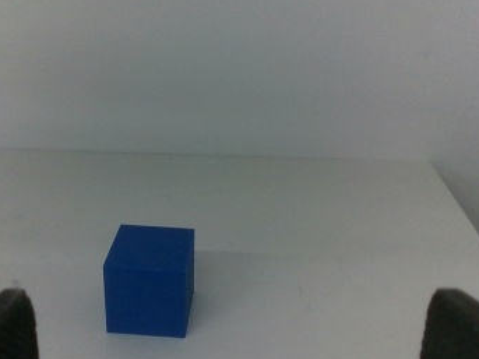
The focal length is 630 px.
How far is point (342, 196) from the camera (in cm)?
58.1
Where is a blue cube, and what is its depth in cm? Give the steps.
Pixel: (148, 282)
Edges: (145, 334), (151, 227)
Span in pixels = sqrt((151 - 145)**2 + (334 - 227)**2) = 107 px
True span ~ 6.8 cm
Distance from the camera = focal length * true span / span in pixels = 630 * 6.8 / 107 = 40.0 cm
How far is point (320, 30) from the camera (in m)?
0.606
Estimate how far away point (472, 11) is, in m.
0.594
